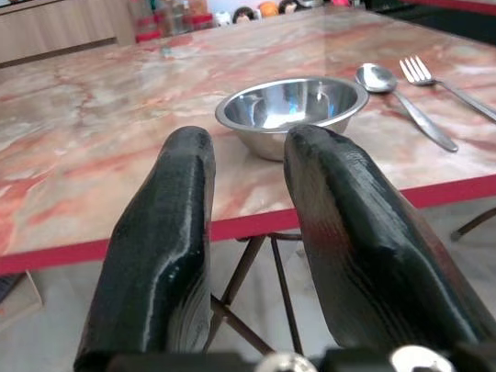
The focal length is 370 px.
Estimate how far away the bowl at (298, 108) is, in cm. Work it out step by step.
Actual size ≈ 11.0 cm
Endpoints: (238, 137), (353, 82)
Size in pixels = sqrt((353 - 238)^2 + (137 - 82)^2) = 127 px
Distance = focal length * actual size / size in pixels = 370 * 11.0 / 127 = 32.0 cm
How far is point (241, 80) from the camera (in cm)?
56.9
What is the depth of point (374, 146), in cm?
31.7
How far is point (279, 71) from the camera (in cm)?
57.2
